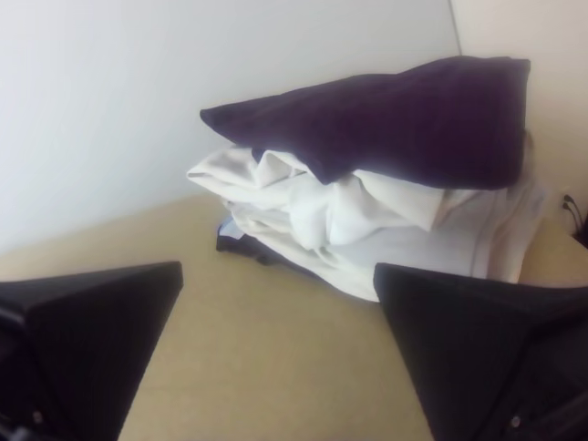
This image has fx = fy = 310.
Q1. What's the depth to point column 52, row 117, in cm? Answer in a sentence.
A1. Relative to the camera, point column 52, row 117 sits at a depth of 58.0 cm.

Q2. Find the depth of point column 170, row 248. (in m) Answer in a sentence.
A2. In camera coordinates, point column 170, row 248 has a depth of 0.411 m.

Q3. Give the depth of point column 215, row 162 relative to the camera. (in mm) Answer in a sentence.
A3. The distance from the camera to point column 215, row 162 is 277 mm.

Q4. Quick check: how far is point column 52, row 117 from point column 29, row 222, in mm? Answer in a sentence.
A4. The direct distance between point column 52, row 117 and point column 29, row 222 works out to 363 mm.

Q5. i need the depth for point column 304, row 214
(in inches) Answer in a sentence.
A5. The distance from the camera to point column 304, row 214 is 8.7 in.

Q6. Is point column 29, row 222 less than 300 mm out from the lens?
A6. Nope

